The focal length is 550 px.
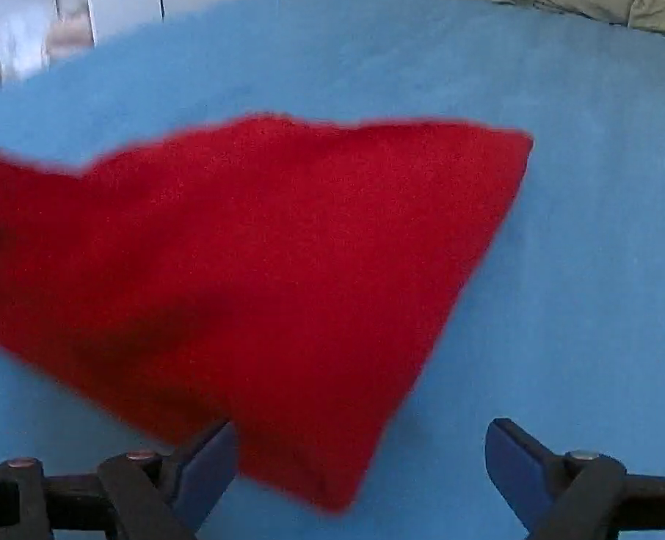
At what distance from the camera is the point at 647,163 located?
34.1 cm

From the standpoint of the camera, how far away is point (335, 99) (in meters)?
0.44

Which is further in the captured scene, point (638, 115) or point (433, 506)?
point (638, 115)

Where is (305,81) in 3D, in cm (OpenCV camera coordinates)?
(-2.6, -17.7, 48.7)

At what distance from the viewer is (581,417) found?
0.17 metres

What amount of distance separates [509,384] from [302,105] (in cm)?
31.4

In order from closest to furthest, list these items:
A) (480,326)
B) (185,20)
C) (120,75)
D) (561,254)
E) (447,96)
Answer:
(480,326), (561,254), (447,96), (120,75), (185,20)

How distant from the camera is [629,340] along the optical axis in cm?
19.7

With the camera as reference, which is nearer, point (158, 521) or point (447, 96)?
point (158, 521)

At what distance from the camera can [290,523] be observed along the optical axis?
5.74 inches

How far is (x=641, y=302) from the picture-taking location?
0.22 meters

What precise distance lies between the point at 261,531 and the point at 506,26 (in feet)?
2.65

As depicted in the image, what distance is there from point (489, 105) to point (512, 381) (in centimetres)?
31.0

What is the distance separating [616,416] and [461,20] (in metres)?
0.76

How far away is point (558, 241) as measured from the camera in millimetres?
257

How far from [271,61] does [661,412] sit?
0.51 m

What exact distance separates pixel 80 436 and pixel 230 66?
460 millimetres

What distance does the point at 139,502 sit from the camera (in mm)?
74

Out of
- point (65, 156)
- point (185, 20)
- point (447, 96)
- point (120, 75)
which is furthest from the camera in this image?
point (185, 20)

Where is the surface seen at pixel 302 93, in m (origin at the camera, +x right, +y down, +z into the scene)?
(-0.027, -0.154, 0.457)

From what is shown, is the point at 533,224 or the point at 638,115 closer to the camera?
the point at 533,224

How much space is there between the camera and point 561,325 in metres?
0.21

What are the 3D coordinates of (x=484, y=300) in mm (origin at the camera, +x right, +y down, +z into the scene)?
(63, 12, 222)
